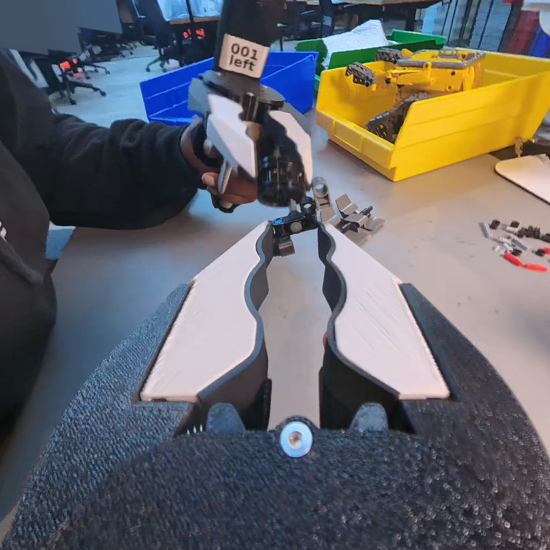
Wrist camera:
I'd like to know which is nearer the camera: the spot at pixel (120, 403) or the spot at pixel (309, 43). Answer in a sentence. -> Of the spot at pixel (120, 403) and the spot at pixel (309, 43), the one in front from the camera's view is the spot at pixel (120, 403).
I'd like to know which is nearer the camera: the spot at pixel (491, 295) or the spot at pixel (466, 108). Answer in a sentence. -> Of the spot at pixel (491, 295) and the spot at pixel (466, 108), the one in front from the camera's view is the spot at pixel (491, 295).
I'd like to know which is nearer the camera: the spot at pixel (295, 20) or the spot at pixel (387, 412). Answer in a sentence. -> Of the spot at pixel (295, 20) and the spot at pixel (387, 412), the one in front from the camera's view is the spot at pixel (387, 412).
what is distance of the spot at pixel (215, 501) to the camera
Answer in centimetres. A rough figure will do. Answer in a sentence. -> Seen from the camera, the spot at pixel (215, 501) lies at a depth of 5 centimeters.
